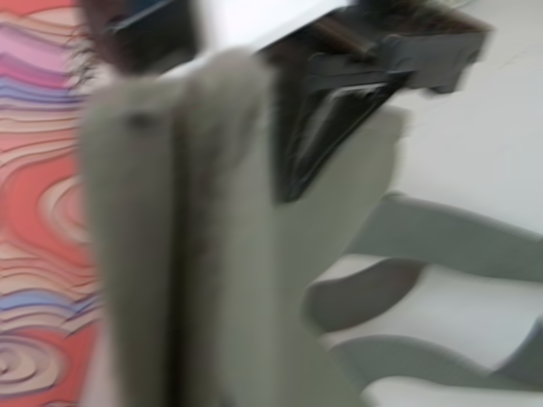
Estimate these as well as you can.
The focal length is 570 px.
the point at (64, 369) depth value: 27.8 inches
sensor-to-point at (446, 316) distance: 18.8 inches
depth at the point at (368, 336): 20.1 inches
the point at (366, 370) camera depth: 19.7 inches
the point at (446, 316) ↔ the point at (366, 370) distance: 2.9 inches
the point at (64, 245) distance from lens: 26.3 inches
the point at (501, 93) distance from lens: 18.5 inches
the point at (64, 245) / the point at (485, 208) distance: 17.8 inches
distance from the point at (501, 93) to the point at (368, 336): 8.2 inches
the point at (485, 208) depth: 18.4 inches
